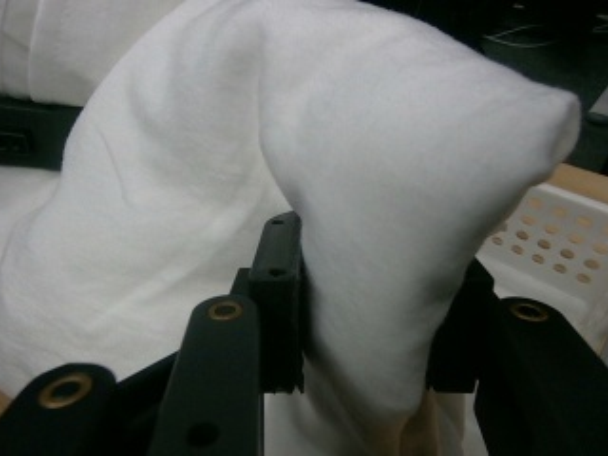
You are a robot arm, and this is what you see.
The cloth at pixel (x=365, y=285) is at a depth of 0.07 m.
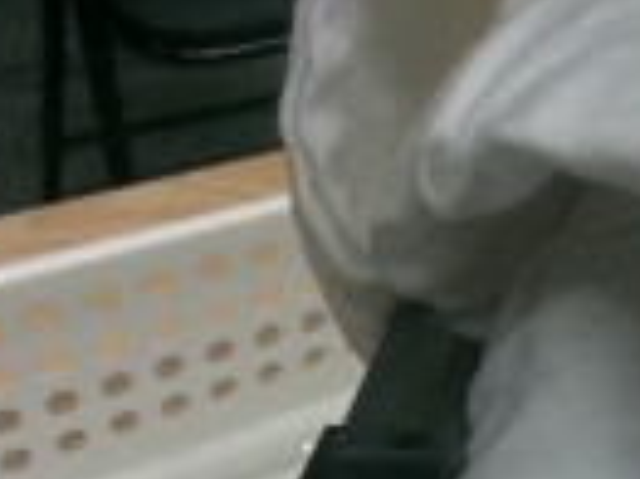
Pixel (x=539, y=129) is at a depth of 0.07 m.
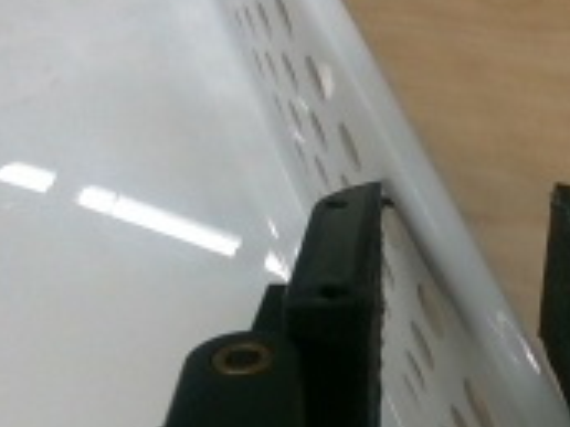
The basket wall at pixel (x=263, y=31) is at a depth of 0.18 m.
